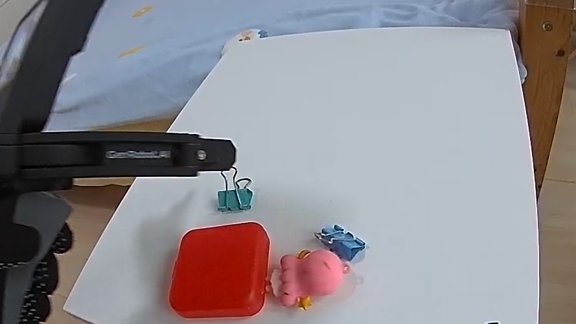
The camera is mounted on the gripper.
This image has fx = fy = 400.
If the image is covered over from the bottom upward, is the small teal binder clip at column 236, row 199 hidden before the pink toy at column 311, row 271?
=> No.
A lid slides in horizontally and hides the blue binder clip at column 333, row 236 only after hiding the small teal binder clip at column 236, row 199. From which side of the image does it enter: left or right?
=> Left.
If you stood facing the lens, would the blue binder clip at column 333, row 236 be on your right compared to the small teal binder clip at column 236, row 199?
=> No.
